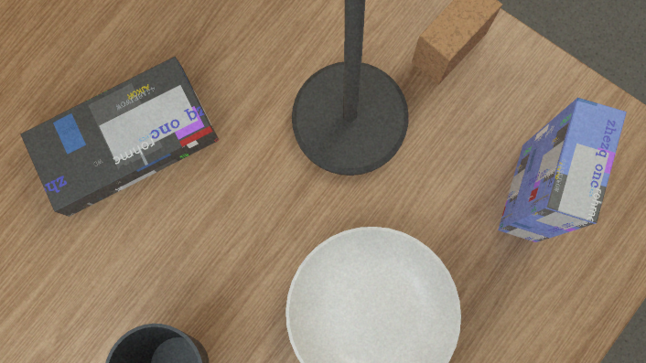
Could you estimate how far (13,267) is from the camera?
0.703m

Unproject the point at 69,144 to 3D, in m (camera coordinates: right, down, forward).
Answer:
(-0.254, -0.038, 0.684)

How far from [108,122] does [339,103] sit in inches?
9.21

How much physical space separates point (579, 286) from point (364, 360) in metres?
0.224

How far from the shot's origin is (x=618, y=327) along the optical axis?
68.1 cm

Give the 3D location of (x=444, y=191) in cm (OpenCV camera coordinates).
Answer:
(12.3, 1.0, 70.8)

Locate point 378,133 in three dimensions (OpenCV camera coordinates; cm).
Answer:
(5.6, -4.8, 70.1)

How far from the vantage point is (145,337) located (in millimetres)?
632

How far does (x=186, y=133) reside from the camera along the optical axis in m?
0.683

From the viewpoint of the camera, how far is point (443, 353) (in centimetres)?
65.4

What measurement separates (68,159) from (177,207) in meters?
0.119

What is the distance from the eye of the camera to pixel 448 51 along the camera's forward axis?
0.657 meters

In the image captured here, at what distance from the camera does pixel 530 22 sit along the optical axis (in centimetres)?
163.3

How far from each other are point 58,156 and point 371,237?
0.322 m

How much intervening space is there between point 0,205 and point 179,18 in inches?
10.83

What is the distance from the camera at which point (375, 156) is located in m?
0.697

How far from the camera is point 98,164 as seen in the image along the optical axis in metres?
0.680
